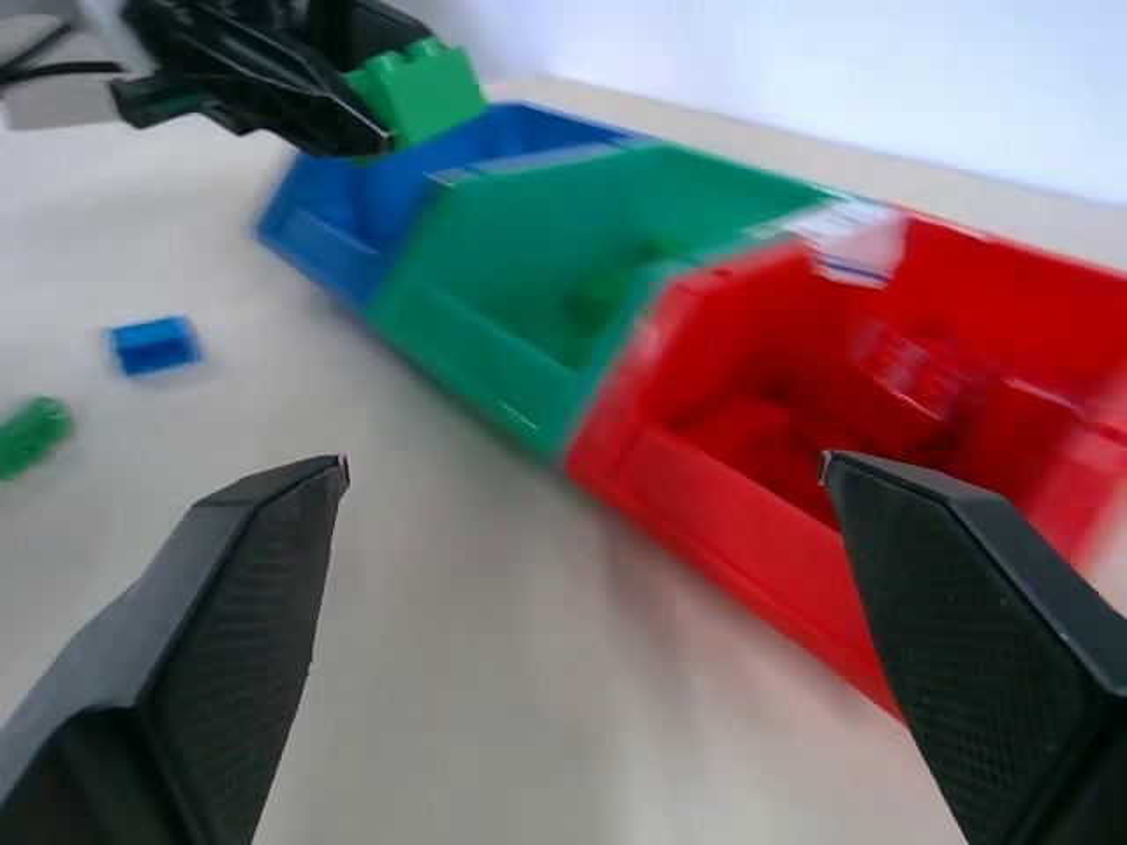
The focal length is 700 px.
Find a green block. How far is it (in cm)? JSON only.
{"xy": [425, 92], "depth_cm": 20.5}
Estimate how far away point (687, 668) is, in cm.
18.3
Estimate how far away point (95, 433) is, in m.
0.255
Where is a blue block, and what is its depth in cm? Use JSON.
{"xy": [147, 347], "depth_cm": 28.4}
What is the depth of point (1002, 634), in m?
0.063
